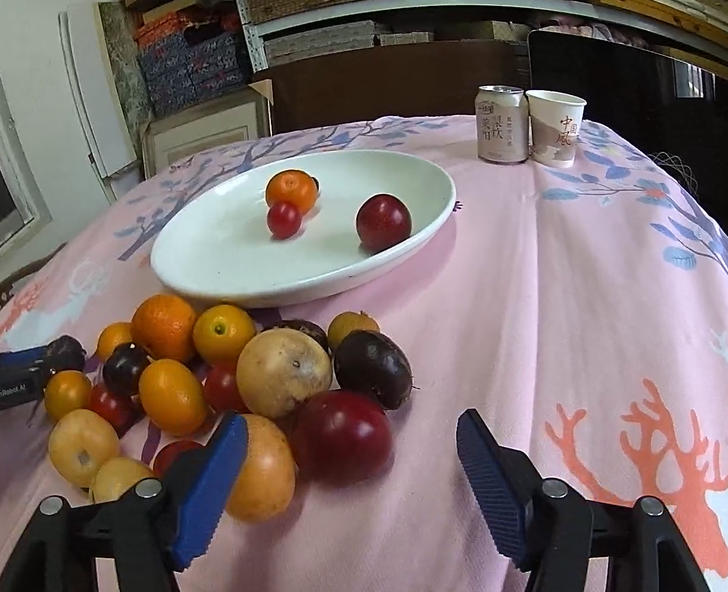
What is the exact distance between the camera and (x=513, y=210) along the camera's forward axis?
29.2cm

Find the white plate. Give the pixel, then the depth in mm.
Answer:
[210, 267], 274 mm

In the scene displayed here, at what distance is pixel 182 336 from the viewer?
18.6 cm

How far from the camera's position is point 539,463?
12.6 cm

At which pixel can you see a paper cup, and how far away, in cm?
[556, 128], 33.1 cm

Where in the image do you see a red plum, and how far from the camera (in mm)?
[343, 436], 123 mm

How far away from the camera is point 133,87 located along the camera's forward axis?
3.870 feet

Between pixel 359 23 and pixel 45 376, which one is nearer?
pixel 45 376

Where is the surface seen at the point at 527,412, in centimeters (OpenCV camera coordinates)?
(7.4, 5.1, 14.7)

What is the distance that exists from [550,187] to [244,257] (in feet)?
0.95

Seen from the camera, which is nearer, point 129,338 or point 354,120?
point 129,338

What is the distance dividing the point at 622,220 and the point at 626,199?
0.161 ft

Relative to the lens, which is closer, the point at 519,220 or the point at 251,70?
the point at 519,220

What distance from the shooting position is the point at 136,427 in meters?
0.17

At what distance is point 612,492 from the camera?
0.353 feet

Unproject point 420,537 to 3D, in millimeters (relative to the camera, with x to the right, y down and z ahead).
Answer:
(22, 89, 113)

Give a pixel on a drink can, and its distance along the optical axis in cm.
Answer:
[500, 124], 35.9 cm

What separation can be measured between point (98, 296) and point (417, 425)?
1.085ft

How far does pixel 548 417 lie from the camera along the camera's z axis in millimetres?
142

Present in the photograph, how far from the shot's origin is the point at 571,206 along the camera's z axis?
27.9 cm

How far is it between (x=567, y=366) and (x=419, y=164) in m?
0.23
